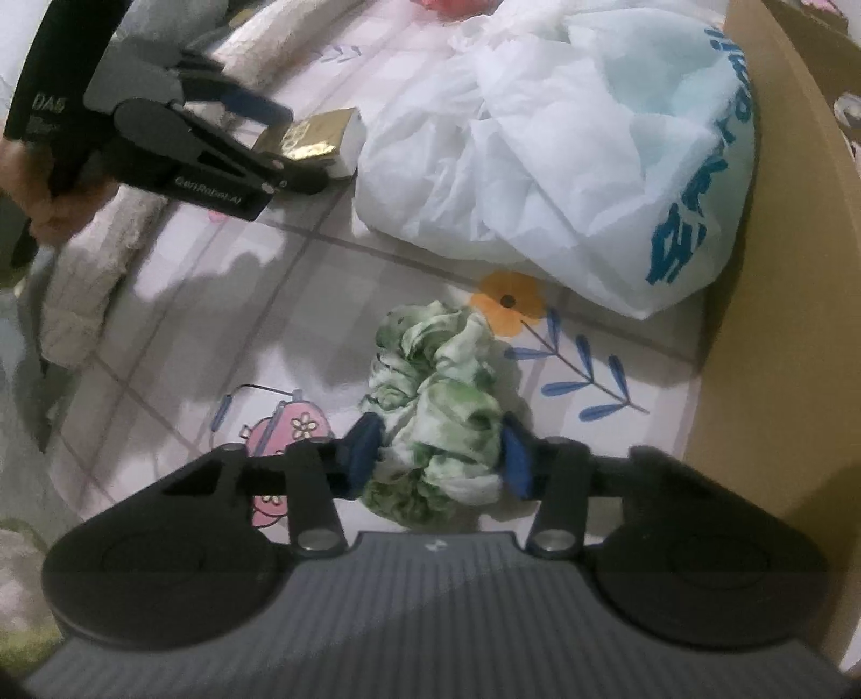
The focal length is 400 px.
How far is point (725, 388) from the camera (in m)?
0.126
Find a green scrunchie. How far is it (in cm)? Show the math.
Position in the image: (431, 375)
Endpoints: (428, 305), (434, 520)
Size in the image = √((434 − 428)² + (520 − 305)²) = 215 px
Actual size ≈ 7.6 cm
Depth = focal length × actual size ÷ size in the image = 400 × 7.6 ÷ 215 = 14.1 cm
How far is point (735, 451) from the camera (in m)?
0.101
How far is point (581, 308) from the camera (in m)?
0.187
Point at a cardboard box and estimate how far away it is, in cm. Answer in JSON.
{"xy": [775, 430], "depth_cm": 8.1}
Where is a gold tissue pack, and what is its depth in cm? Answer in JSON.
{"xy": [330, 139], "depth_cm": 21.1}
